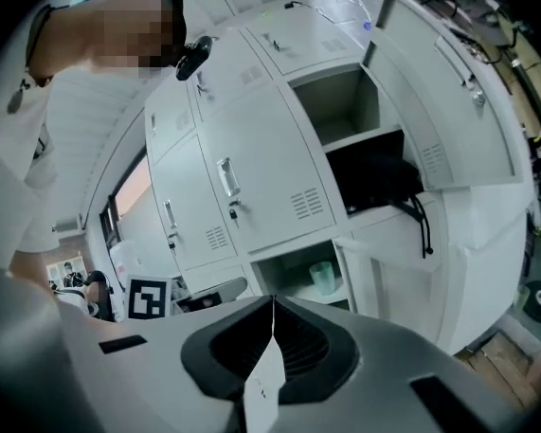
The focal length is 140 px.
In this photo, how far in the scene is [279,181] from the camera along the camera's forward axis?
14.24 inches

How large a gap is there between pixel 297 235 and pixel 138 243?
251.8cm

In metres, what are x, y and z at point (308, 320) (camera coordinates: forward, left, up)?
(0.065, -0.020, -0.056)

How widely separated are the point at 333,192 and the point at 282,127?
0.707ft

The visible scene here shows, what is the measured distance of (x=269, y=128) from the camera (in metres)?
0.357

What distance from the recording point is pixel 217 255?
1.426ft

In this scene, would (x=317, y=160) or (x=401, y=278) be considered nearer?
(x=401, y=278)

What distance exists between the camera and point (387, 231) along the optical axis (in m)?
0.299

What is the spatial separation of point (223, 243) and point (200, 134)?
369 millimetres

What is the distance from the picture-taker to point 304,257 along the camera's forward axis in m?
0.754

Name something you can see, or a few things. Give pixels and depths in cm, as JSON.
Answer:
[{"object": "black bag", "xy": [376, 178], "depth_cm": 32.4}, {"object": "cup", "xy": [322, 278], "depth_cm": 44.9}]

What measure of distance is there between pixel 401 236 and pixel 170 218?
0.740 meters

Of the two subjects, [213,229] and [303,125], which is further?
[213,229]

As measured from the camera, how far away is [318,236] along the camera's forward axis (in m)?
0.348

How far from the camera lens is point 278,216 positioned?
0.369 metres

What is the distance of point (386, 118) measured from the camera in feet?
1.160

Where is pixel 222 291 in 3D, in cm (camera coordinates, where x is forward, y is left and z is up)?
(18.7, 7.1, -10.8)

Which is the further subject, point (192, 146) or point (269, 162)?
point (192, 146)
